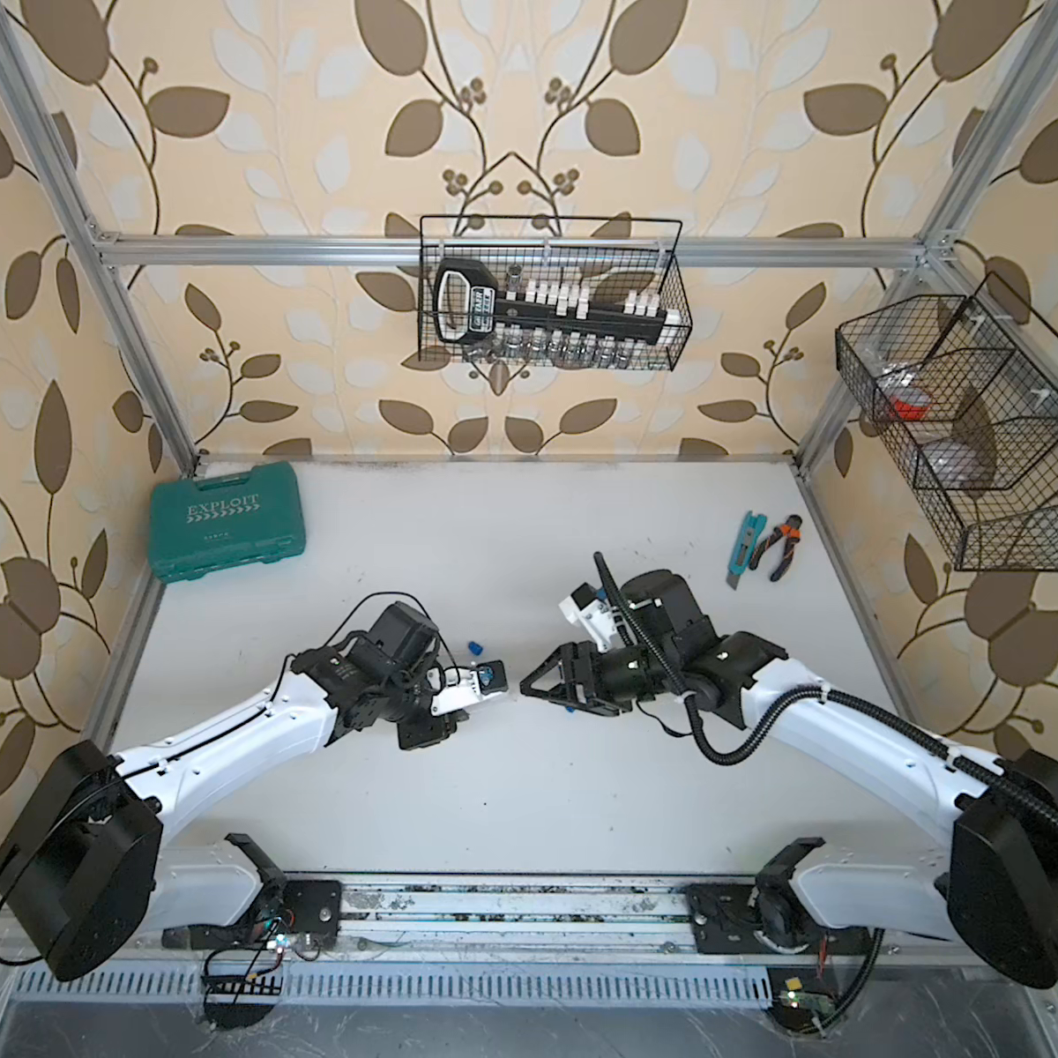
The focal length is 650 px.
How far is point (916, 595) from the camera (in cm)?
98.5
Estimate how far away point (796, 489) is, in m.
1.183
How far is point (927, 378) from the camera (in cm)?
89.7
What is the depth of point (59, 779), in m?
0.441
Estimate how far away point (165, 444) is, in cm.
121.3
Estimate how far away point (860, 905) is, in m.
0.573
